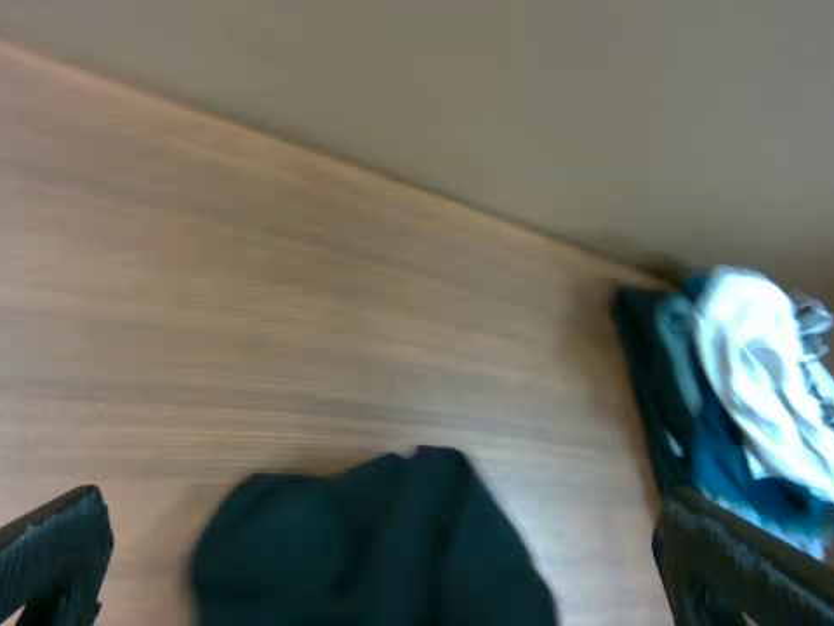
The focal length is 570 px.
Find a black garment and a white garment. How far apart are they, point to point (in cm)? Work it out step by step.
Black garment: pixel (383, 545), depth ≈ 31.8 cm
White garment: pixel (746, 327), depth ≈ 52.0 cm
Offset across the image ≈ 35.7 cm
Depth offset = 52.0 - 31.8 = 20.2 cm
Straight-line distance = √(offset across the image² + depth offset²) = √(35.7² + 20.2²) = 41.0 cm
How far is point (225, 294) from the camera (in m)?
0.40
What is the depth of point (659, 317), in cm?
59.9
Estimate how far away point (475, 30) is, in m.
0.38
